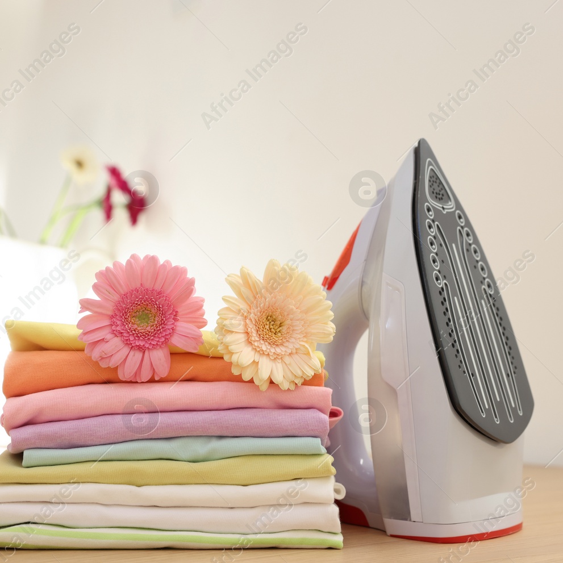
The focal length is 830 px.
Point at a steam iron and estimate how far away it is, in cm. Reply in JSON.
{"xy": [425, 371], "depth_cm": 59.2}
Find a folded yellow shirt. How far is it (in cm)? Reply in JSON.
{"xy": [165, 470], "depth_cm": 55.5}
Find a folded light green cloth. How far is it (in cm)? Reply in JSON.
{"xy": [143, 540], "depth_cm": 54.8}
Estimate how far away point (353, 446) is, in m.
0.67
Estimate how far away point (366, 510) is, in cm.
63.6
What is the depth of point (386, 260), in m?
0.62
